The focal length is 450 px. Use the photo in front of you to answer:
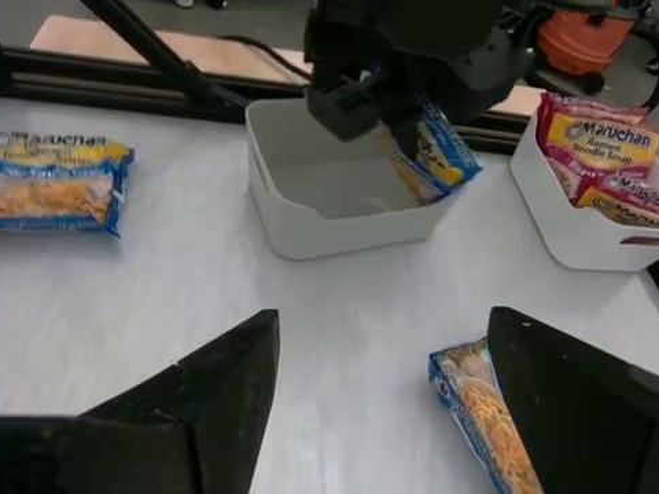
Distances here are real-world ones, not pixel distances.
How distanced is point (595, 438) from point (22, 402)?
1.120 feet

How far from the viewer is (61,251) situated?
370 mm

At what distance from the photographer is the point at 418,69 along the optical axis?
0.313m

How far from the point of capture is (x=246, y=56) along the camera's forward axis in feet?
1.979

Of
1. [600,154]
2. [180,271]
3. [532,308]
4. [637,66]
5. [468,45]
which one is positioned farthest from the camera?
[637,66]

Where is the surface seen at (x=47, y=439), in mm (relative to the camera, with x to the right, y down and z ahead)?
(-22, 15, 35)

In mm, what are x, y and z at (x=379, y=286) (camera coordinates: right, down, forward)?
(47, 36, 410)

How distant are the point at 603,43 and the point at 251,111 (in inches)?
108.25

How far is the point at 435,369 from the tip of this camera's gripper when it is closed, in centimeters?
24.6

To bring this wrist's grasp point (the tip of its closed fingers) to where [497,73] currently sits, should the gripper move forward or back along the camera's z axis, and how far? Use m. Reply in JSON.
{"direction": "forward", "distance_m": 0.178}

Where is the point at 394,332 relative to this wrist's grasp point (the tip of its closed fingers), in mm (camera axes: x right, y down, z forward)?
(44, 55, 274)

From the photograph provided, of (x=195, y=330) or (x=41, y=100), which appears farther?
(x=41, y=100)

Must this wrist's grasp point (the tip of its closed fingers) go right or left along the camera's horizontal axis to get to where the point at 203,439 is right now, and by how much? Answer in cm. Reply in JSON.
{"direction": "left", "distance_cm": 3.1}

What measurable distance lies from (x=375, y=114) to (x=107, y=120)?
31.8 cm

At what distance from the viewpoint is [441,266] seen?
43.9cm

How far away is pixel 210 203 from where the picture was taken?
0.433 meters

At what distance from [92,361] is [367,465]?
21.0 cm

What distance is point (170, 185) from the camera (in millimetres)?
438

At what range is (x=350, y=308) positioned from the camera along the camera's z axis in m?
0.389

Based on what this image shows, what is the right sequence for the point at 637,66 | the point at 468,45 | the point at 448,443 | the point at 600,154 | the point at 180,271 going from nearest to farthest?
1. the point at 468,45
2. the point at 448,443
3. the point at 180,271
4. the point at 600,154
5. the point at 637,66

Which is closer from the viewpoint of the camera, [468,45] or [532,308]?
[468,45]

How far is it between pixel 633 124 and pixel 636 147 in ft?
0.093

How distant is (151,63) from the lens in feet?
1.488

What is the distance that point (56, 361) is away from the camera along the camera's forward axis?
31.5 centimetres

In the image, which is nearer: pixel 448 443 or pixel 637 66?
pixel 448 443

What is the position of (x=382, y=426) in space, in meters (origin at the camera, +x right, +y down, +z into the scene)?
(0.040, 0.134, 0.330)

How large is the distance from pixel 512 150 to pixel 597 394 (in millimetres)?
567
